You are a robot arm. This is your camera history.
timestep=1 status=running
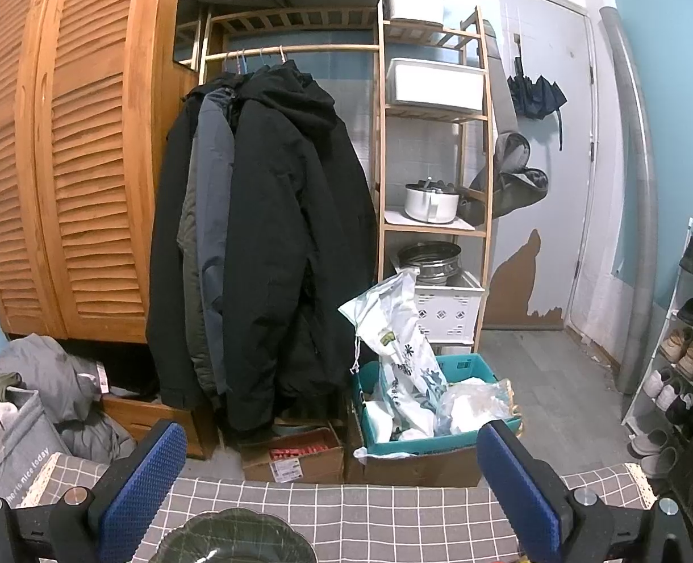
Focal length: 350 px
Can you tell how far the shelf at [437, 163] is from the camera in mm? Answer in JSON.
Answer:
{"estimate_mm": 1092}
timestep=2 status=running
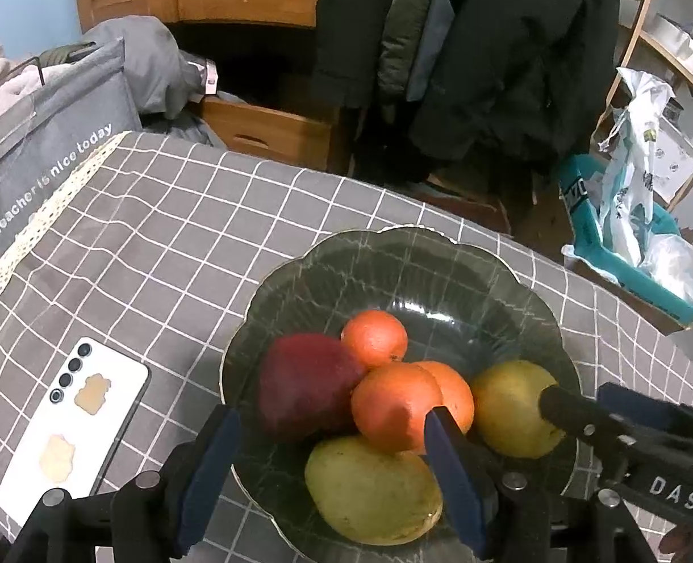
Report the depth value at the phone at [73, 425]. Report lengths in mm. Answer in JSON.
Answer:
{"estimate_mm": 171}
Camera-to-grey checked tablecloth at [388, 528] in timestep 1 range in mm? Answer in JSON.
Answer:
{"estimate_mm": 414}
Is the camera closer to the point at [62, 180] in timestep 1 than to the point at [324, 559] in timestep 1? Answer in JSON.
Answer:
{"estimate": false}
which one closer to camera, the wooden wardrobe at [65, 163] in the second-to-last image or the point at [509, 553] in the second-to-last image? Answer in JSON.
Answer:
{"estimate": "point at [509, 553] in the second-to-last image"}
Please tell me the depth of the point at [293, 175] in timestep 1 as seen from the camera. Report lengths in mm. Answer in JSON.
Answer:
{"estimate_mm": 660}
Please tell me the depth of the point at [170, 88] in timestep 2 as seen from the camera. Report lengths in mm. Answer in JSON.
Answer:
{"estimate_mm": 519}
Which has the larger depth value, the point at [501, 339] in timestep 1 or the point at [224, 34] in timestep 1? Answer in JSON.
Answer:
{"estimate": "point at [501, 339] in timestep 1"}
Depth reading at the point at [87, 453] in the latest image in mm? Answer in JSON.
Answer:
{"estimate_mm": 163}
